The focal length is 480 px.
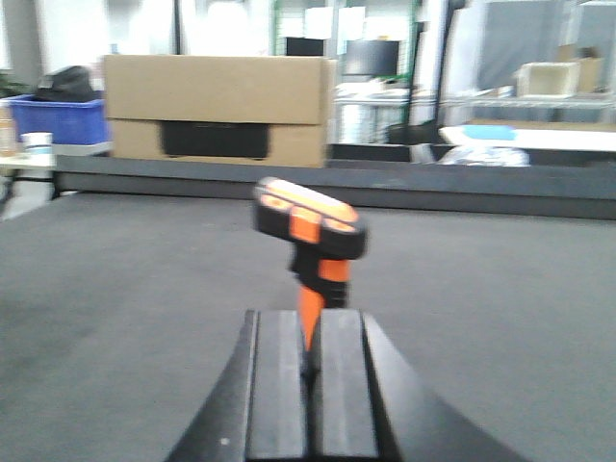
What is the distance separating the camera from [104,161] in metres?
1.057

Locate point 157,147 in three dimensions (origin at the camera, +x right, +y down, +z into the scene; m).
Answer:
(-0.341, -0.152, 1.068)

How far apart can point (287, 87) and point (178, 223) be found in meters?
0.362

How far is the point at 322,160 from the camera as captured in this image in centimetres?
106.6

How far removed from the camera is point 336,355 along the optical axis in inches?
3.65

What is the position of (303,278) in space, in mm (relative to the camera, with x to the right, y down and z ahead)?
(-6, 56, 422)

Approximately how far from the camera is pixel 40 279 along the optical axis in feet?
2.157

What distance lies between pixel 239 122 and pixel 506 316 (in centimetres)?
67.7

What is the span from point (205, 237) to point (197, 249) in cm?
6.0

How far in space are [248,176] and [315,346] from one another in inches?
36.57

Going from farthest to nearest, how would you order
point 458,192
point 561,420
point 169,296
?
point 458,192
point 169,296
point 561,420

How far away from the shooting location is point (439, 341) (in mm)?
519

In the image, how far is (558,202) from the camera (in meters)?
0.940

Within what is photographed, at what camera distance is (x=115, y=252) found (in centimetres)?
75.2

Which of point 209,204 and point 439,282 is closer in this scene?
point 439,282

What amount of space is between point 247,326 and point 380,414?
37 mm

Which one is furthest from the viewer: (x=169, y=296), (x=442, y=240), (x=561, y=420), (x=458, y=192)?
(x=458, y=192)

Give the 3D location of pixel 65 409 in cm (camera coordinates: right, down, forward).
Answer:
(-20.8, 16.5, 41.0)

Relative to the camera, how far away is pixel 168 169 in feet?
3.443

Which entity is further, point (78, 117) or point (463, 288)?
point (78, 117)

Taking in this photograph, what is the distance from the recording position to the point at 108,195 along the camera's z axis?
3.561 feet
